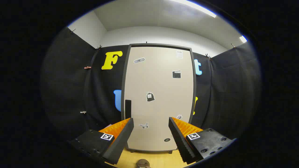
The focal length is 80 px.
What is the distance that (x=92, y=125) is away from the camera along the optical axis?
0.70m

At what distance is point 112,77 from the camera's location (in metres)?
0.82

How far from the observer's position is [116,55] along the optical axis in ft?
2.75

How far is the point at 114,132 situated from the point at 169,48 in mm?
454

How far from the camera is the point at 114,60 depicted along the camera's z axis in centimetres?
83.0

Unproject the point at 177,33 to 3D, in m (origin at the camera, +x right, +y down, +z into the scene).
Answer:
(0.499, -1.172, 1.033)

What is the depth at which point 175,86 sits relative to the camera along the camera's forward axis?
34.3 centimetres

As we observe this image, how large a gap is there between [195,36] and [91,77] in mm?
2066

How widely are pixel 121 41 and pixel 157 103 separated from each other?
117.8cm

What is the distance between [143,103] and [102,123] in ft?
2.83

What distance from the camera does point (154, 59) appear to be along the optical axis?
0.36 metres

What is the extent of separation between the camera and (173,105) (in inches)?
13.27

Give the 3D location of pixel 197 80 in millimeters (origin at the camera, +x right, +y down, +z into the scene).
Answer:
(665, -114, 953)

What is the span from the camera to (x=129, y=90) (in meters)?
0.35

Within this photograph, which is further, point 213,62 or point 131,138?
point 213,62

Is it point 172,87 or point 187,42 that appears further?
point 187,42

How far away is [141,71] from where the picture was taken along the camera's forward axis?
0.35m

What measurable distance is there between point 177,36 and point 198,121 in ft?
5.42

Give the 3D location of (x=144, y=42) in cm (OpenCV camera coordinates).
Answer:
(-10.9, -76.3, 95.2)

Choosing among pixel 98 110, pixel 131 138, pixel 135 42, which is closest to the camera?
pixel 131 138

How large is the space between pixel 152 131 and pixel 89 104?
925 mm

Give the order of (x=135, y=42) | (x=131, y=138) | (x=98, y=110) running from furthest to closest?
(x=135, y=42), (x=98, y=110), (x=131, y=138)

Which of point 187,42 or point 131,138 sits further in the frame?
point 187,42
